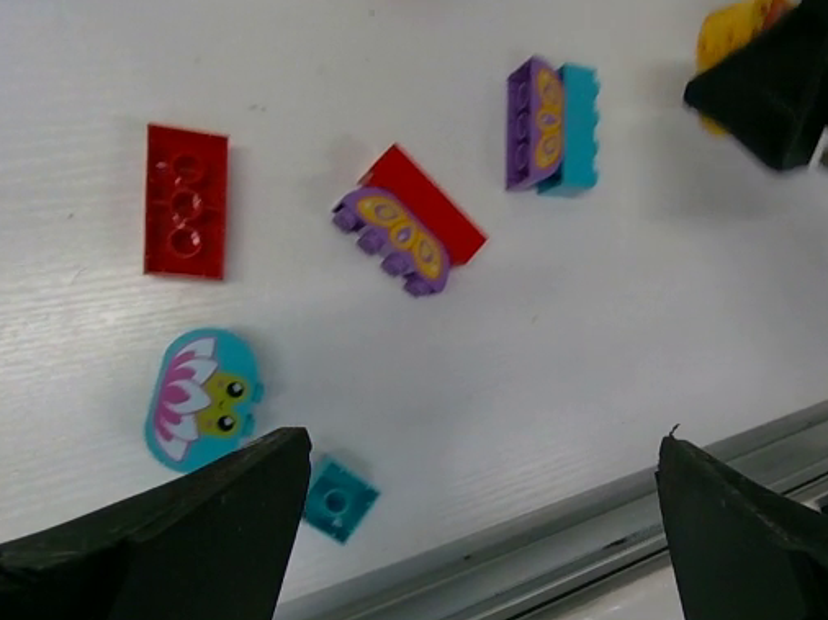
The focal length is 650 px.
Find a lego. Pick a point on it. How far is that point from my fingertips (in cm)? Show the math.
Where the fingertips would meet: pixel (479, 447), depth ≈ 14.9 cm
Lego: pixel (187, 166), depth ≈ 27.3 cm
Ahead = object depth − fingertip depth = 27.3 − 14.9 = 12.4 cm
Right of the fingertips ≈ -13.0 cm
Down from the fingertips ≈ -10.7 cm
Straight-line distance = √(ahead² + right² + down²) = √(12.4² + (-13.0)² + (-10.7)²) = 20.9 cm
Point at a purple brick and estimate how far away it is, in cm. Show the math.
Location: (532, 87)
Edge pixels: (535, 58), (535, 184)
Span in the image = 184 − 58 = 126 px
True span ≈ 6.4 cm
Depth = focal length × true span / span in the image = 650 × 6.4 / 126 = 33.0 cm
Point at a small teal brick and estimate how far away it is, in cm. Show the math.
Location: (576, 177)
Edge pixels: (565, 194), (588, 67)
Span in the image = √((588 − 565)² + (194 − 67)²) = 129 px
True span ≈ 6.7 cm
Depth = focal length × true span / span in the image = 650 × 6.7 / 129 = 33.8 cm
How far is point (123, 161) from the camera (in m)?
0.28
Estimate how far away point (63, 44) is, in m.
0.27
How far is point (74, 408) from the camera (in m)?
0.28
